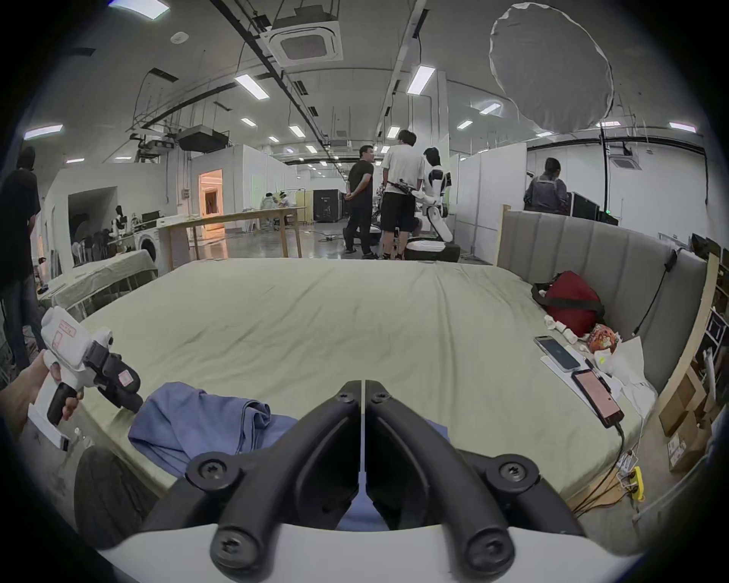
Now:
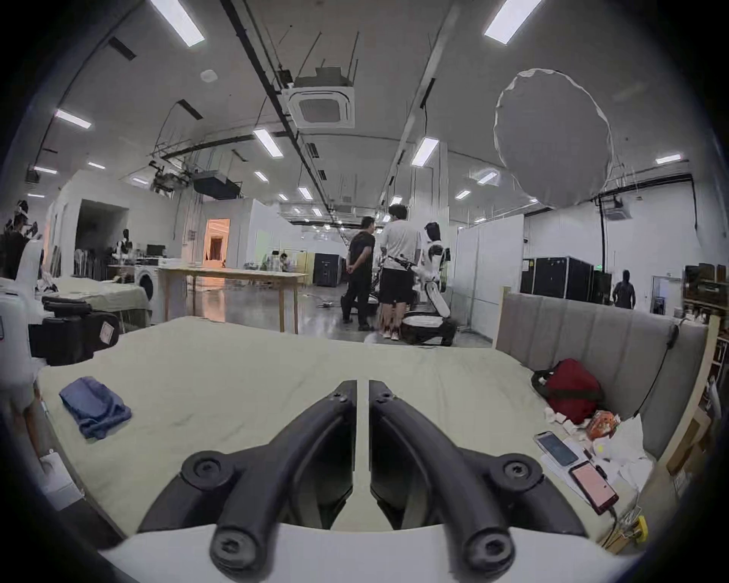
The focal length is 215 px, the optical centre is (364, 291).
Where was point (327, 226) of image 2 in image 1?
[323, 162]
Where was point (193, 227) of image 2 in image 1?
[186, 185]
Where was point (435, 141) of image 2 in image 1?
[431, 70]
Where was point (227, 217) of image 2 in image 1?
[218, 168]
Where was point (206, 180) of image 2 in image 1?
[192, 136]
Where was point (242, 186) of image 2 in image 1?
[230, 135]
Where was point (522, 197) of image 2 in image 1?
[527, 130]
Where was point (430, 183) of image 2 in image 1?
[429, 112]
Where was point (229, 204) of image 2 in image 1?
[219, 155]
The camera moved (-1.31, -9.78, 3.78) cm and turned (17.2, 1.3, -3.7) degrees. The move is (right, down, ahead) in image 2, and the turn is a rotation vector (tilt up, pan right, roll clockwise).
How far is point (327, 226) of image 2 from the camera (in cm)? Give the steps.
Same point in image 1: (323, 162)
Lens distortion: too large to triangulate
Depth by eye ≈ 785.7 cm
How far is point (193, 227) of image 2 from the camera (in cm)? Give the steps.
Same point in image 1: (186, 185)
Lens distortion: too large to triangulate
Depth by eye ≈ 589.1 cm
